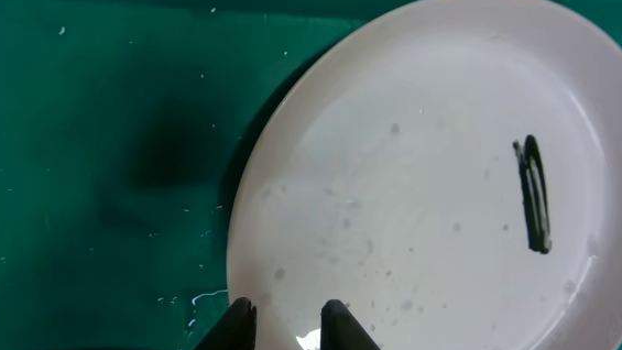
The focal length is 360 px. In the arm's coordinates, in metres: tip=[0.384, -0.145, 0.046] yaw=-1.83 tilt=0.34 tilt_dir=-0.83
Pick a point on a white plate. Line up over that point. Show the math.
White plate: at (408, 211)
Going straight down, the gripper lands at: (262, 254)
Offset right in the picture ≈ 0.062 m
Offset up in the picture ≈ 0.015 m
Picture right, in the arm's axes = (cos(yaw), sin(yaw)) = (cos(-1.83), sin(-1.83)) = (-0.256, -0.967)
Picture up, in the arm's axes = (-sin(yaw), cos(yaw)) = (0.967, -0.256)
Move = offset right × picture right + offset up × picture up = 0.062 × (-0.256, -0.967) + 0.015 × (0.967, -0.256) = (-0.001, -0.064) m
New position = tip + move = (0.384, -0.145) + (-0.001, -0.064) = (0.383, -0.209) m
Distance to move = √((-0.001)² + (-0.064)²) = 0.064 m
Lined up already (within 0.02 m)? 0.064 ≥ 0.02, so no
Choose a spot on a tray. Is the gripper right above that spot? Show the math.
Tray: at (397, 178)
Going straight down, the gripper lands at: (262, 254)
Offset right in the picture ≈ 0.056 m
Offset up in the picture ≈ 0.029 m
Picture right, in the arm's axes = (cos(yaw), sin(yaw)) = (cos(-1.83), sin(-1.83)) = (-0.256, -0.967)
Picture up, in the arm's axes = (-sin(yaw), cos(yaw)) = (0.967, -0.256)
Move = offset right × picture right + offset up × picture up = 0.056 × (-0.256, -0.967) + 0.029 × (0.967, -0.256) = (0.014, -0.062) m
New position = tip + move = (0.384, -0.145) + (0.014, -0.062) = (0.398, -0.207) m
Distance to move = √(0.014² + (-0.062)²) = 0.064 m
Lined up (within 0.02 m)? 0.064 ≥ 0.02, so no
